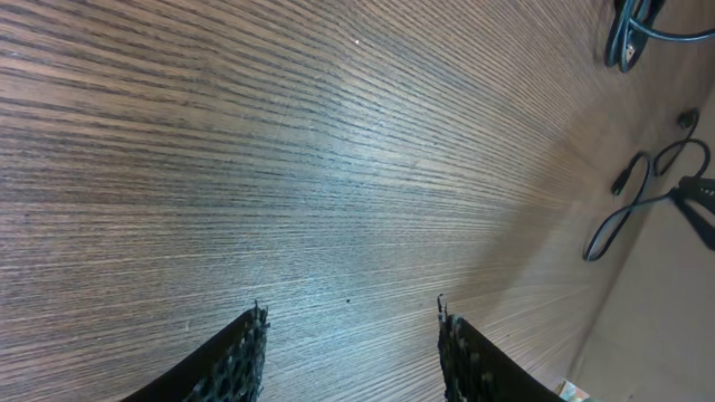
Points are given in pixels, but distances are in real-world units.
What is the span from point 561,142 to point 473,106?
0.471 feet

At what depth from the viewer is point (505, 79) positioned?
203 millimetres

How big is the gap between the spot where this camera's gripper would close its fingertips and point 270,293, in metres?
0.060

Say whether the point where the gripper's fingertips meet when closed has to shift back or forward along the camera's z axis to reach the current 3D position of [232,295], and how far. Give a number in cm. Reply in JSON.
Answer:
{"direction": "forward", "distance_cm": 3.8}

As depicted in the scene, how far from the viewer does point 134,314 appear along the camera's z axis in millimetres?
111

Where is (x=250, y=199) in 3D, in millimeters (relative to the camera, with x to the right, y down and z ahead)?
(-37, -1, 124)

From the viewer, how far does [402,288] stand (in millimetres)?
210

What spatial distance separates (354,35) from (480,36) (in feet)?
0.261

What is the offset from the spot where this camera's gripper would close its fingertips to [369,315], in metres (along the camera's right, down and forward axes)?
(0.007, 0.028, 0.102)

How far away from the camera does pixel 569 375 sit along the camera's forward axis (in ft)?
2.736

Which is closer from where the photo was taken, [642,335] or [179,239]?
[179,239]

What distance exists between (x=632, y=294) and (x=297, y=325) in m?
0.874

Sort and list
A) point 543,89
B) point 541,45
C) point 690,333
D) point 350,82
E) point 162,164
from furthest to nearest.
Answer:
point 690,333 → point 543,89 → point 541,45 → point 350,82 → point 162,164

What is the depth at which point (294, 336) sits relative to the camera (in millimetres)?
163

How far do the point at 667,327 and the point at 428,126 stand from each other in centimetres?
86.1

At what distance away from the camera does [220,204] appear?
117 millimetres

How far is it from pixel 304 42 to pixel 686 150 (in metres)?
0.928

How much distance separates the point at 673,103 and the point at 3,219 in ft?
2.324

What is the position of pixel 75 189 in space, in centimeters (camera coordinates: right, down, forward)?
(-7.1, -0.3, 9.0)

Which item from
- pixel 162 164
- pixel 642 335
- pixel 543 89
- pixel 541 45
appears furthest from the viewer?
pixel 642 335

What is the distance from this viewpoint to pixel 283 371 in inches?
6.57

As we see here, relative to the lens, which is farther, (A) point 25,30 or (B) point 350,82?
(B) point 350,82

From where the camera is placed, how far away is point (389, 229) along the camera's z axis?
0.594ft

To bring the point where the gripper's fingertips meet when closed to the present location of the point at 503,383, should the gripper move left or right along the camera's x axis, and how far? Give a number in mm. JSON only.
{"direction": "right", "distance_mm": 25}

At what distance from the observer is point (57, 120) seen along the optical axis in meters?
0.083

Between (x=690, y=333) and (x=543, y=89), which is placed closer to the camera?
(x=543, y=89)

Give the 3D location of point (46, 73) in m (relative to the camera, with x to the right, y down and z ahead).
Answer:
(-0.069, -0.028, 0.079)
